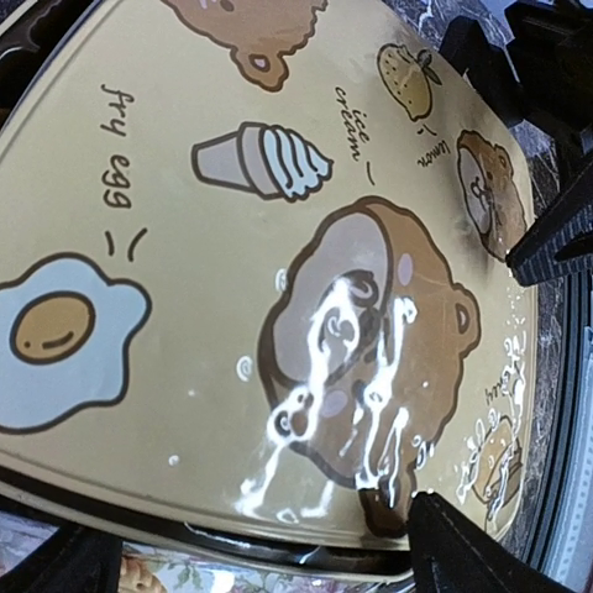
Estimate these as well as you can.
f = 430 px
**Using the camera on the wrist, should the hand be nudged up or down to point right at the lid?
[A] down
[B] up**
[B]

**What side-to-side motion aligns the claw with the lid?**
10 millimeters left

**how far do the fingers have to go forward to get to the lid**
15 millimeters

